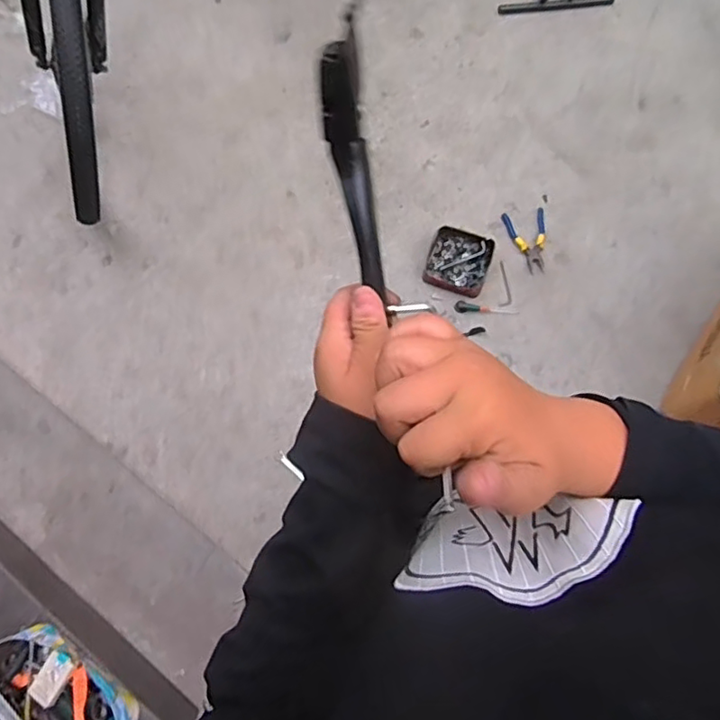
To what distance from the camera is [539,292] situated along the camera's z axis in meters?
1.46

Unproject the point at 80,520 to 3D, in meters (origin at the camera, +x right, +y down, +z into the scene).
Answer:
(-0.642, 0.368, 1.353)

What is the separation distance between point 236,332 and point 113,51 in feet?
3.27

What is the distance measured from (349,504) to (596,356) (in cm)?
119.4

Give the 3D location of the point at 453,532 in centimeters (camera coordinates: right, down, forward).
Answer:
(5.7, 10.4, 35.8)

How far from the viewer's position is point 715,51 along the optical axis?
1.67 m

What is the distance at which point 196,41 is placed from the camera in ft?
5.79

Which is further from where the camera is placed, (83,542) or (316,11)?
(316,11)

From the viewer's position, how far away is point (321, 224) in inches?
60.89

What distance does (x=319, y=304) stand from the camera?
1489mm

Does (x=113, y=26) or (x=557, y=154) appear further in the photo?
(x=113, y=26)

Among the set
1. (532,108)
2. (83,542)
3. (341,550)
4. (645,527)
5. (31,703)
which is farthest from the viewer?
(532,108)

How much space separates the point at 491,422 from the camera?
0.27m

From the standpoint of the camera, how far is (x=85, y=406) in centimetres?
144.4

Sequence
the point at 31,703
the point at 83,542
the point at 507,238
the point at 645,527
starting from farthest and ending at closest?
1. the point at 507,238
2. the point at 83,542
3. the point at 31,703
4. the point at 645,527

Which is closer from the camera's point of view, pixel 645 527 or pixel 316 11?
pixel 645 527

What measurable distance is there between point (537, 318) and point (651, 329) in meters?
0.28

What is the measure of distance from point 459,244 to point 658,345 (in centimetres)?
54.1

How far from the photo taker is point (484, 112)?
1697 millimetres

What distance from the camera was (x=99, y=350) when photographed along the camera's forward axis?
4.863 ft

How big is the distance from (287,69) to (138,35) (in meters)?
0.51

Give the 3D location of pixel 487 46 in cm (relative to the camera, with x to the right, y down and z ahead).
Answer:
(38.3, -94.7, 176.9)

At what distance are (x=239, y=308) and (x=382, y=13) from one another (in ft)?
3.52
